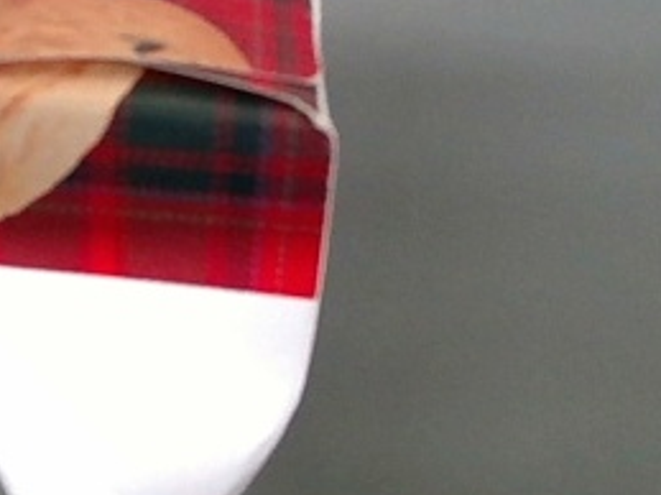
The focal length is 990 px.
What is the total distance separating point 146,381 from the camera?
0.332 feet

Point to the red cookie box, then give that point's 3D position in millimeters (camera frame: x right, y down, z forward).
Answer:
[133, 144], at (-19, -10, 93)

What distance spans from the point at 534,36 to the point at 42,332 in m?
0.432

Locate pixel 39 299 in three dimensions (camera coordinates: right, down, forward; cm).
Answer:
(-2.9, 0.5, 9.8)

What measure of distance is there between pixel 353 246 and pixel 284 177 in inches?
16.75

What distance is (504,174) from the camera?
1.701 feet

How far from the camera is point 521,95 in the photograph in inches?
19.88

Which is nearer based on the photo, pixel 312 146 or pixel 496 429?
pixel 312 146

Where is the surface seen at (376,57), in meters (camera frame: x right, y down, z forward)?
(0.022, -0.094, 0.487)

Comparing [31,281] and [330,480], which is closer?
[31,281]

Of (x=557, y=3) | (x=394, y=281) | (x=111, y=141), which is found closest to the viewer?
(x=111, y=141)

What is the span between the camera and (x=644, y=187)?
532mm

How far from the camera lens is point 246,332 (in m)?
0.102

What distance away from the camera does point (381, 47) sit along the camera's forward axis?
48.6cm

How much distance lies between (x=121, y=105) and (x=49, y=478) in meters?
0.040

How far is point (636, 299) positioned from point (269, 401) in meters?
0.481

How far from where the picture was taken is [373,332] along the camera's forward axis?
54.1cm

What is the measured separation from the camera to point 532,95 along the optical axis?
19.91 inches
